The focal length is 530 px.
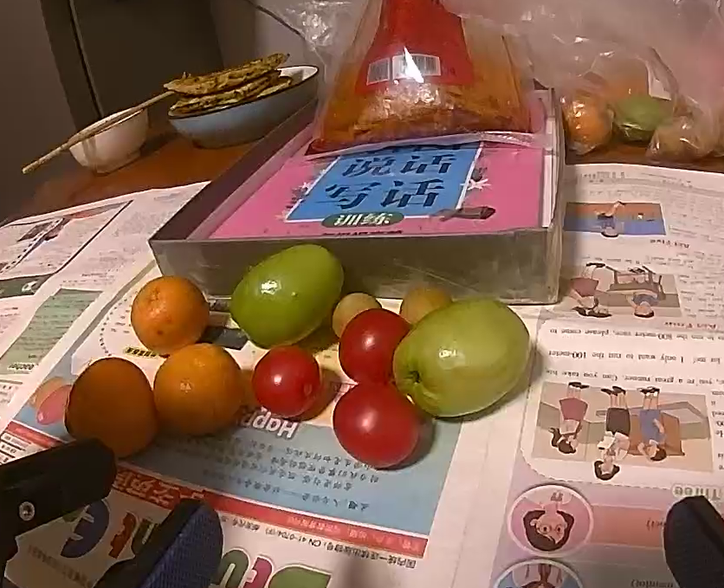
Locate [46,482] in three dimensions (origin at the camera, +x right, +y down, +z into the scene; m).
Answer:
(-0.086, 0.046, 0.116)

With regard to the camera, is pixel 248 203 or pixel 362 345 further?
pixel 248 203

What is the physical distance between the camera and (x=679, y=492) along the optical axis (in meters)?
0.14

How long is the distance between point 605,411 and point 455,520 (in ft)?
0.24

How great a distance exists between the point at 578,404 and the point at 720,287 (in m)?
0.11

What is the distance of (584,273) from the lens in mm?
255

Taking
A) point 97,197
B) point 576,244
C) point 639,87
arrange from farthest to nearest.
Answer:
point 97,197 → point 639,87 → point 576,244

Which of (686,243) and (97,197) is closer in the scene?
(686,243)

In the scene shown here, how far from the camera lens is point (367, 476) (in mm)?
183

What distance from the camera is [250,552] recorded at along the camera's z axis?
164 millimetres

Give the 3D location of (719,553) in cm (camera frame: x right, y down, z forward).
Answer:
(6.0, 4.4, 6.7)

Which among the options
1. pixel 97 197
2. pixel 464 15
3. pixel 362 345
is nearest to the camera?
pixel 362 345

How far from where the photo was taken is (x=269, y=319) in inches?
8.92

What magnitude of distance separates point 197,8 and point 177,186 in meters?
1.10

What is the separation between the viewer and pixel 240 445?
0.21 m

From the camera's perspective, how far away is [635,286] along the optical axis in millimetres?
239

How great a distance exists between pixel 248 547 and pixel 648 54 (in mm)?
404

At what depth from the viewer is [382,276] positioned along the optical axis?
25.5 centimetres

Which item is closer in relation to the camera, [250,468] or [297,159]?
[250,468]

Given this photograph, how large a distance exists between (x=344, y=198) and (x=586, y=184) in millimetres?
165

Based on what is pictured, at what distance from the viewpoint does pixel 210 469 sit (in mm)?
199

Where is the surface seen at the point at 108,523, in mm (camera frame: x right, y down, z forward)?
(-106, 88, 184)

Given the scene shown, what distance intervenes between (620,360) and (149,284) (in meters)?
0.23
